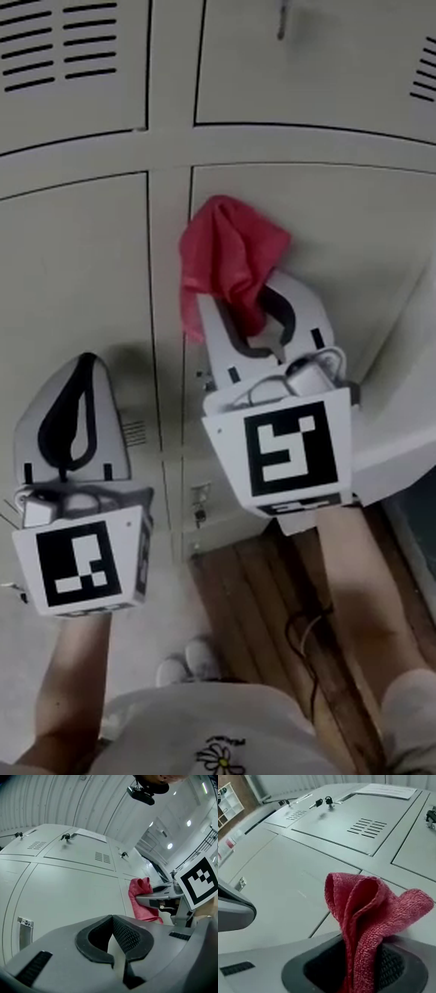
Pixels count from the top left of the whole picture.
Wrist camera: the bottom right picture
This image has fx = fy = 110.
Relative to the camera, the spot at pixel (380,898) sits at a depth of 7.6 cm.
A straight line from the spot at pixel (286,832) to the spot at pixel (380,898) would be 31.8 cm long.
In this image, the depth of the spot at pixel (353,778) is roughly 130.0 cm.
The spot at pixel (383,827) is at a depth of 19.1 cm.
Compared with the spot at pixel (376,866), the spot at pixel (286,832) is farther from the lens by 15.6 cm.
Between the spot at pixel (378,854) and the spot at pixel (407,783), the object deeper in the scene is the spot at pixel (407,783).
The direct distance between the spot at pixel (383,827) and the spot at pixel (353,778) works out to 189.1 cm.
